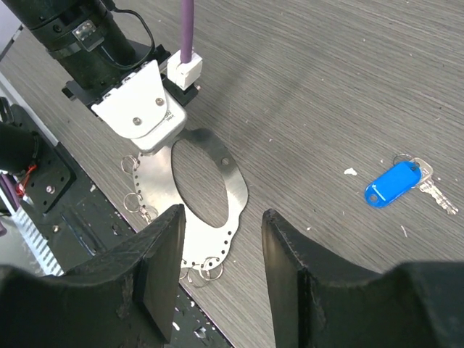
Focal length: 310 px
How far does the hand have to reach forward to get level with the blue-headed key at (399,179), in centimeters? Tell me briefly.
8.2 cm along the approach axis.
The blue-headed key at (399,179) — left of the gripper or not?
no
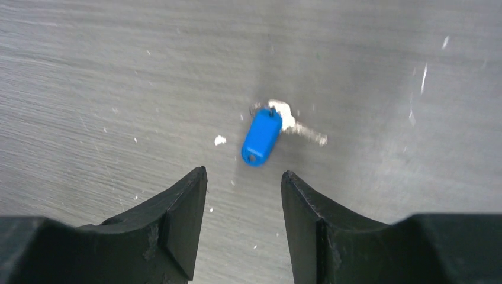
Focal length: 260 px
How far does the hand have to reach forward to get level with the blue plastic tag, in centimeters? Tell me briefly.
5.4 cm along the approach axis.
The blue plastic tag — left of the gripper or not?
no
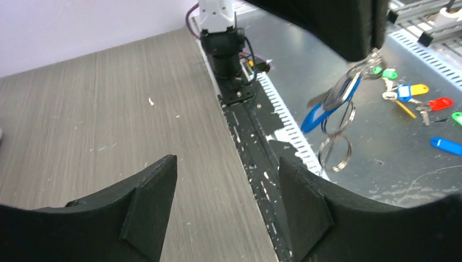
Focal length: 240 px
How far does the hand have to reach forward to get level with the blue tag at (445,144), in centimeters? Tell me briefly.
15.9 cm along the approach axis.
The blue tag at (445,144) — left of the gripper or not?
no
